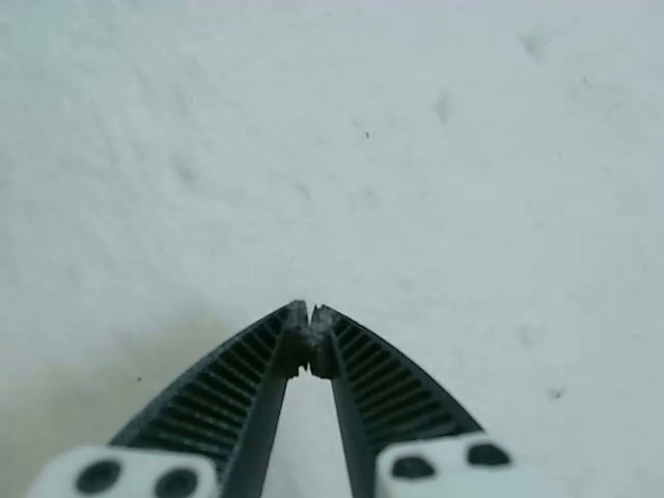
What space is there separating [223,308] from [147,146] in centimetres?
8.2

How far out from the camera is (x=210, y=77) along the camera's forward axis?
0.23 meters

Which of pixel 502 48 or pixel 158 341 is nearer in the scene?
pixel 158 341

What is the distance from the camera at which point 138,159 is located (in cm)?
21.5

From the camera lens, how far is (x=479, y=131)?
9.93 inches

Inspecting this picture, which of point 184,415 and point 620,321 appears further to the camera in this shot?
point 620,321

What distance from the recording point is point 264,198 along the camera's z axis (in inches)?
8.72

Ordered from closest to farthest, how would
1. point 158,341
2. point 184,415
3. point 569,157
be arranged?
point 184,415, point 158,341, point 569,157

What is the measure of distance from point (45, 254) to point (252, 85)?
4.78 inches

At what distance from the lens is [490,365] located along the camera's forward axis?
22.5cm

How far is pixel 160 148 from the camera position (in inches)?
8.58

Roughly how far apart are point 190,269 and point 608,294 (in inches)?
8.29

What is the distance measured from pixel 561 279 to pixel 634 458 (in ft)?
0.30

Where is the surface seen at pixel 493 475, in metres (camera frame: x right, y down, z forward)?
(0.027, 0.037, 0.076)

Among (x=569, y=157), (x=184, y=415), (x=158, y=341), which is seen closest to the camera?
(x=184, y=415)

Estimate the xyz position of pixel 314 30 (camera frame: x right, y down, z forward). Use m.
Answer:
(-0.006, -0.111, 0.248)

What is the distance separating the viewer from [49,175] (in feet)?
0.68

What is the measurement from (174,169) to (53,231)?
2.24 inches

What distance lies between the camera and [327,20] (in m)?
0.25

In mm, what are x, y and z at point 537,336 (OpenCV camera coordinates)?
(104, 47, 233)

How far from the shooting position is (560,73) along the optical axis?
271mm

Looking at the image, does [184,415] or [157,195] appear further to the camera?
[157,195]

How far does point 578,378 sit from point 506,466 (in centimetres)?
18.4
